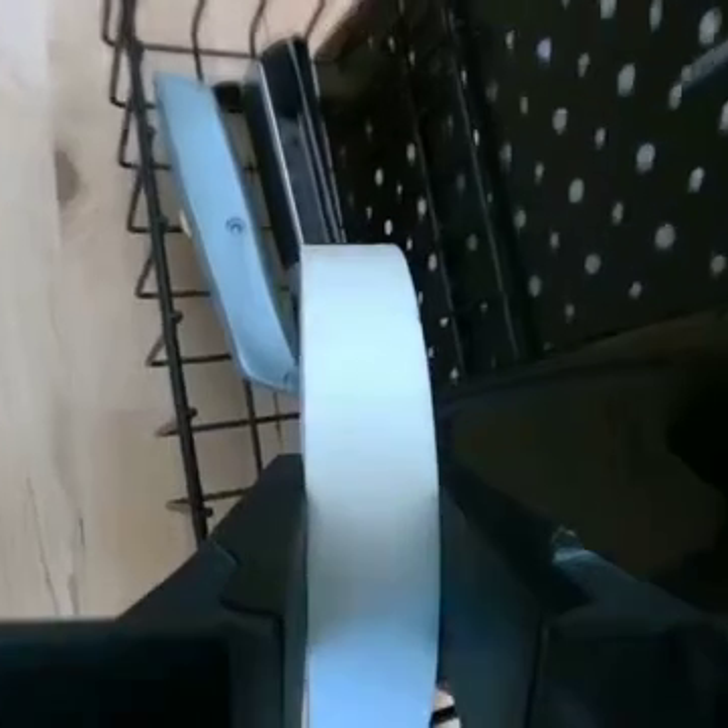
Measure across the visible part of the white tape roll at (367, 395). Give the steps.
True size ≈ 1.8 cm
Opposite edges: (307, 487), (434, 484)
Apparent size = sqrt((434 - 307)^2 + (487 - 484)^2) = 127 px
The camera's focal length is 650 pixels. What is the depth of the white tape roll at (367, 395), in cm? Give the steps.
Distance from the camera = focal length * true size / apparent size = 650 * 1.8 / 127 = 9.2 cm
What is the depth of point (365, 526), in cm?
8.4
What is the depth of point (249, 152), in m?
0.31
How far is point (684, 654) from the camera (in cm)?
4.0
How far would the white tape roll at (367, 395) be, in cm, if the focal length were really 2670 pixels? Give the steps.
Distance from the camera = focal length * true size / apparent size = 2670 * 1.8 / 127 = 37.8 cm
